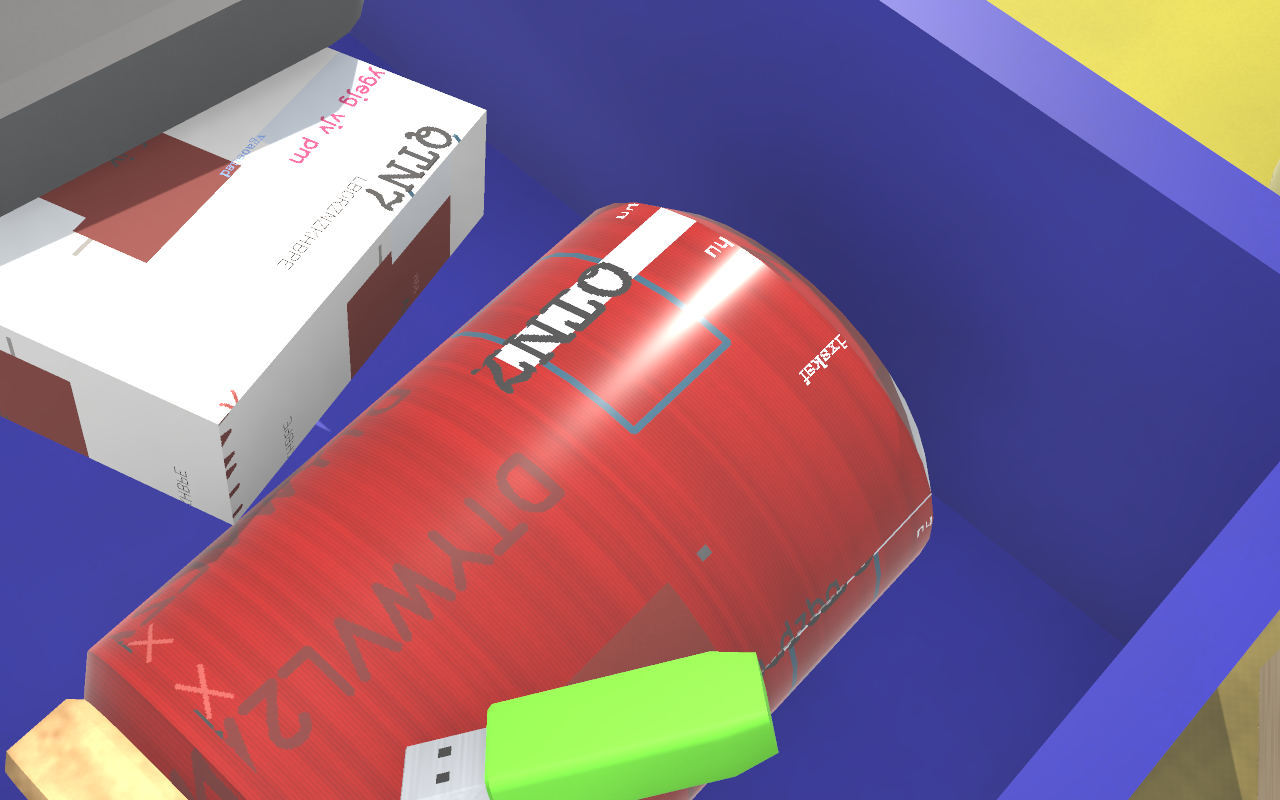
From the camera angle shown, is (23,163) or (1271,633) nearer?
(23,163)

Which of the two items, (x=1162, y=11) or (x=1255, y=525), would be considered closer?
(x=1255, y=525)

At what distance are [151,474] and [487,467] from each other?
56 mm

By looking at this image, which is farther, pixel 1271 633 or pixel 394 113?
pixel 1271 633

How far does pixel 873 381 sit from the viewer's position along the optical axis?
269 mm

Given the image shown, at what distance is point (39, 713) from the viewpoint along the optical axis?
0.318 meters

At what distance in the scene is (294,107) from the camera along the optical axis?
29.3 cm

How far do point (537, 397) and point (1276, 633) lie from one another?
0.165m

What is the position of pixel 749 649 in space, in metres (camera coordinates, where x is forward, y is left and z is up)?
(0.261, -0.017, -0.038)

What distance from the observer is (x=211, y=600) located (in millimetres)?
248

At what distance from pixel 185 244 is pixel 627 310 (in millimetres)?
70

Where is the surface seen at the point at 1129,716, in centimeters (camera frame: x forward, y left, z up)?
(20.0, -5.7, -3.7)

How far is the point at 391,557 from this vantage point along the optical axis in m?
0.245

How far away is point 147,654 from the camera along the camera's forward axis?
0.244 meters

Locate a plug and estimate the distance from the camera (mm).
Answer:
[607,737], 219 mm

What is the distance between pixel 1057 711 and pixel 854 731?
39 millimetres

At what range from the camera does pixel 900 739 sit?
31.9 centimetres

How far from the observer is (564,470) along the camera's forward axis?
0.826 ft
